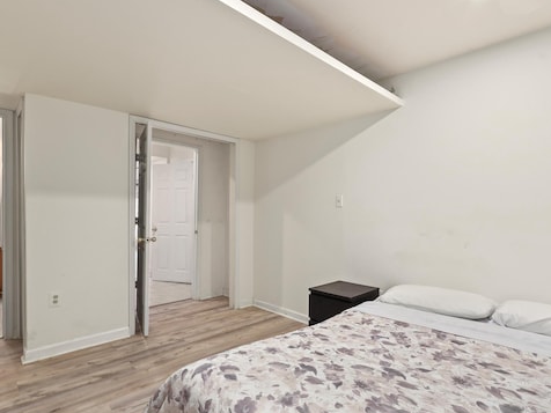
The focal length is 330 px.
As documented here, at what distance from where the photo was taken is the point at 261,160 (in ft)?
13.7

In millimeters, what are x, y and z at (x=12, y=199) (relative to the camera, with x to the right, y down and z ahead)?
(-2497, -68, 2960)

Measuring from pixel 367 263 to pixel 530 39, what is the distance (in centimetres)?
205

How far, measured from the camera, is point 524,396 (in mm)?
1300

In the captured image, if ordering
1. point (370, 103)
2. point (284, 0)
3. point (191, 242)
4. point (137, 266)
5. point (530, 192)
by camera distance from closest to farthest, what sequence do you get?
1. point (284, 0)
2. point (530, 192)
3. point (370, 103)
4. point (137, 266)
5. point (191, 242)

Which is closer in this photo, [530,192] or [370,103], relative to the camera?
[530,192]

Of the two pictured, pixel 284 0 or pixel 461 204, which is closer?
pixel 284 0

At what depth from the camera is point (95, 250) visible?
292cm

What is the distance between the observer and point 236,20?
5.05ft

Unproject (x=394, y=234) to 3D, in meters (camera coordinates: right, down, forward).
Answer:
(1.03, 0.24, 2.94)

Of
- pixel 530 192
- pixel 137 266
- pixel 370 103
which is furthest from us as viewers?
pixel 137 266

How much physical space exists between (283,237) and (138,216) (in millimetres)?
1629

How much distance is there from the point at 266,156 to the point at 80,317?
8.50 feet

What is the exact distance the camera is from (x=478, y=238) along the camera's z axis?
2.48 m

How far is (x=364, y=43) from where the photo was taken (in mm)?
2301

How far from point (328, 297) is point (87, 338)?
2146 millimetres

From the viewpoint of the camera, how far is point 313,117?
125 inches

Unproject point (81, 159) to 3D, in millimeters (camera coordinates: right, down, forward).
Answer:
(-1732, -426, 2800)

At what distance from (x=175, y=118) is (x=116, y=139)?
0.60 meters

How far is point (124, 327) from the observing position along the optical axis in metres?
3.12

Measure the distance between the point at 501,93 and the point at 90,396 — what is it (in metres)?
3.48

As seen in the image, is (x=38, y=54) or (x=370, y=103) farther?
(x=370, y=103)

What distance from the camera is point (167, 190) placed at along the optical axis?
5.27m
